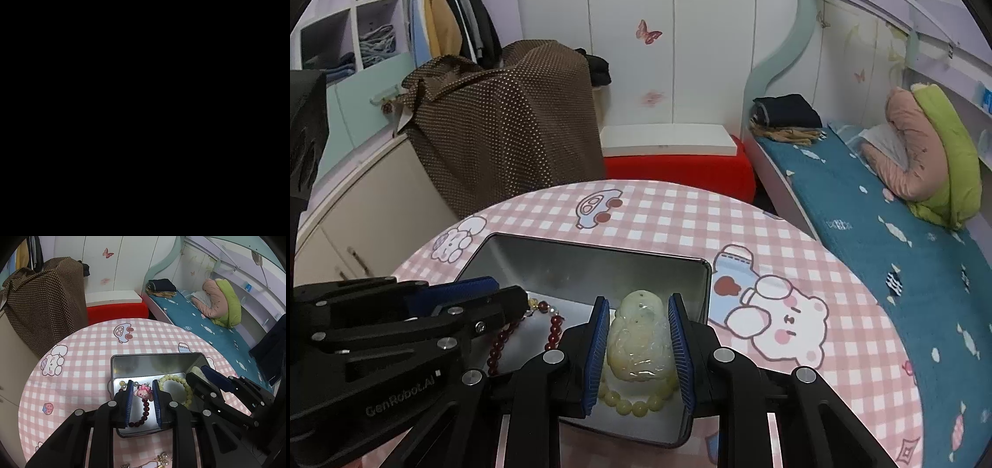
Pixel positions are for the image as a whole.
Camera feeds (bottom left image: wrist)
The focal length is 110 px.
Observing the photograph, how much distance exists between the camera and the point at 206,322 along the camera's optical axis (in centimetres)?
104.1

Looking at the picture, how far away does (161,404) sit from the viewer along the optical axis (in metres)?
0.080

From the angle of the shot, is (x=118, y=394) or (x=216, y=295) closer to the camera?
(x=118, y=394)

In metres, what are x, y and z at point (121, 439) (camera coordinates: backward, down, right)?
(-0.125, 0.122, -0.032)

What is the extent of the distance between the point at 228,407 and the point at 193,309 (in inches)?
53.93

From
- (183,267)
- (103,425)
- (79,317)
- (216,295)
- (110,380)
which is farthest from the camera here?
(183,267)

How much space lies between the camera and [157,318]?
1103mm

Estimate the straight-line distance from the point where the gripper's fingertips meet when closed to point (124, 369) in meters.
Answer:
0.043

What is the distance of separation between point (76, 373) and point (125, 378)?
0.092 metres

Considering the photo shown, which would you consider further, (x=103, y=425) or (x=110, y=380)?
(x=110, y=380)

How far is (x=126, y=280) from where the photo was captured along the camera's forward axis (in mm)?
1128

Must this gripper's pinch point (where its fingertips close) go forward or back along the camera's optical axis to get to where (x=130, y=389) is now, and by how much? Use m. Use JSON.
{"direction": "back", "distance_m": 0.028}

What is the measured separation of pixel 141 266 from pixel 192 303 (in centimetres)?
82.4

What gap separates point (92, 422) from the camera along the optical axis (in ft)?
0.211

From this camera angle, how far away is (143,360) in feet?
0.493

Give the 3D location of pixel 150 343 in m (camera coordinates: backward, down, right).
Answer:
(-0.252, -0.029, 0.015)

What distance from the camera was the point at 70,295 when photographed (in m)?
0.482

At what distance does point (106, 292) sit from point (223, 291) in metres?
1.419

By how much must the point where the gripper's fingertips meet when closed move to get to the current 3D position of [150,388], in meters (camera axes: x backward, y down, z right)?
(0.003, 0.005, 0.008)

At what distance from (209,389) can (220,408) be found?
1.29 inches

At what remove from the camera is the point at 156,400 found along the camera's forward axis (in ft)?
0.284

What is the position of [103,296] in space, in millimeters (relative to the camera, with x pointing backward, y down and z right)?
(-1033, -647, -443)

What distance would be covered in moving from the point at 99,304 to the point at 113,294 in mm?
252

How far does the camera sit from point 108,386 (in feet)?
0.569

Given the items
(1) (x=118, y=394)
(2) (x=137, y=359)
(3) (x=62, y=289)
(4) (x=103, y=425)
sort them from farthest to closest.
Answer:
(3) (x=62, y=289), (2) (x=137, y=359), (1) (x=118, y=394), (4) (x=103, y=425)

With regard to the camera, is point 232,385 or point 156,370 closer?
point 232,385

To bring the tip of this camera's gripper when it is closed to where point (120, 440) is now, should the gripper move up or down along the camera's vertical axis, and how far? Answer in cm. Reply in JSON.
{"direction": "down", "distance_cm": 8.9}
